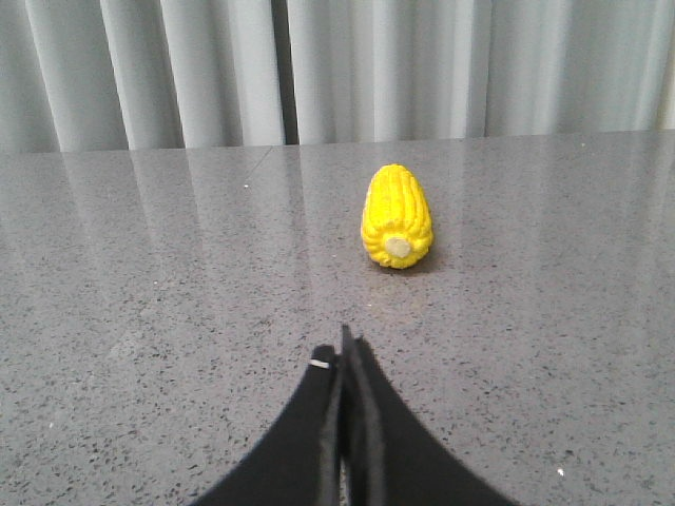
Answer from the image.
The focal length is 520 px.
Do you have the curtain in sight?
Yes
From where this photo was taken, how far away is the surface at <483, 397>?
24.6 cm
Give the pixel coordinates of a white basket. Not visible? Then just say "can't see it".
can't see it
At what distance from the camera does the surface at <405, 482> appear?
6.5 cm
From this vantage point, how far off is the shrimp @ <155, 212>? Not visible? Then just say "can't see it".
can't see it
